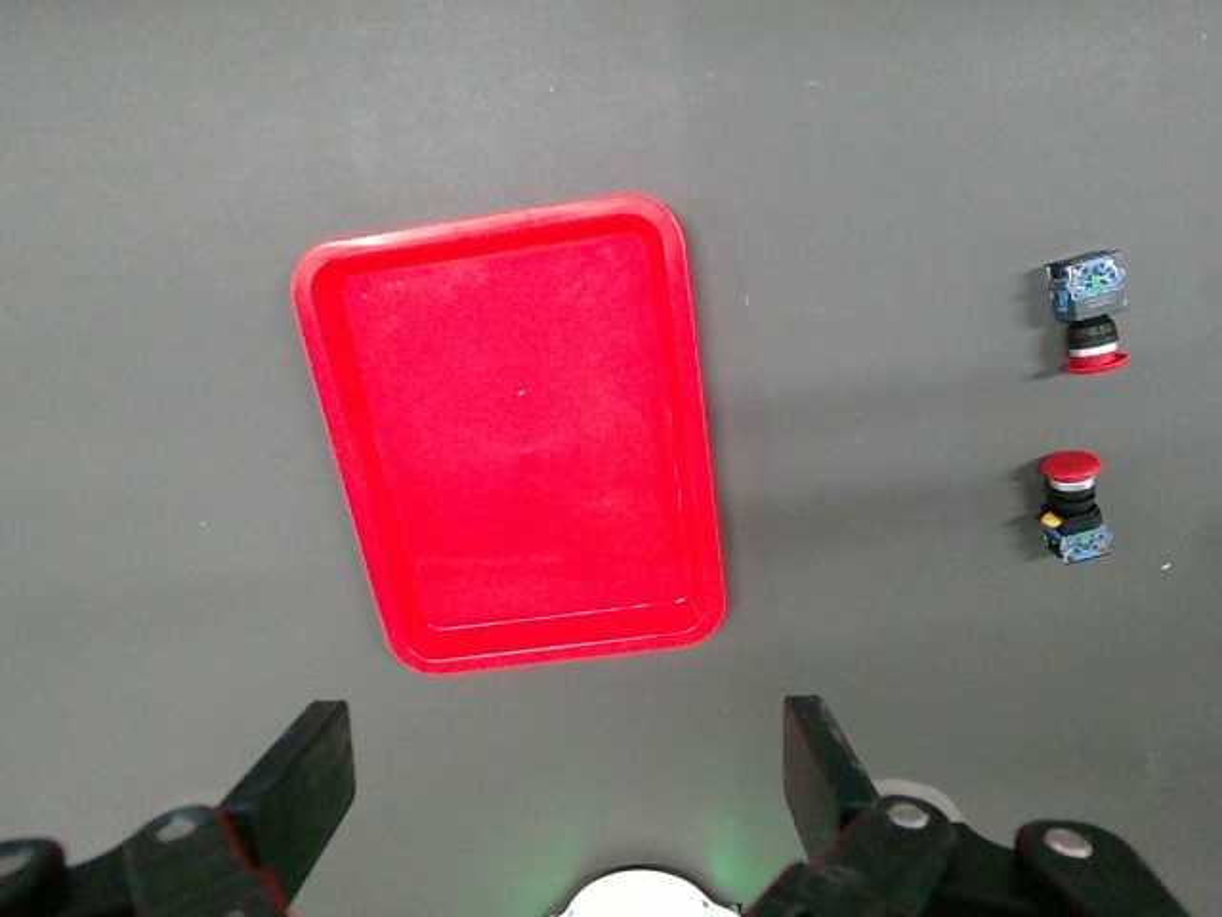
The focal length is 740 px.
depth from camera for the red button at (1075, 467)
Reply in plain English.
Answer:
The camera is separated from the red button at (1075, 467) by 0.529 m.
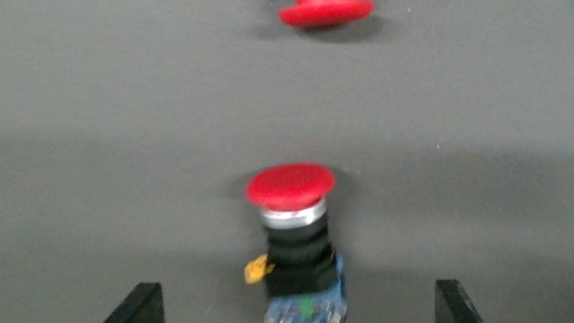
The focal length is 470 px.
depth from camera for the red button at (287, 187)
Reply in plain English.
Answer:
The camera is separated from the red button at (287, 187) by 0.201 m.
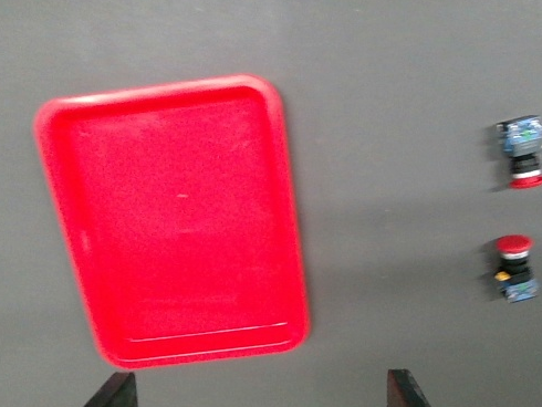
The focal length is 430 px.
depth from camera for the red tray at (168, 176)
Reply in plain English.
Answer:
The camera is separated from the red tray at (168, 176) by 0.500 m.
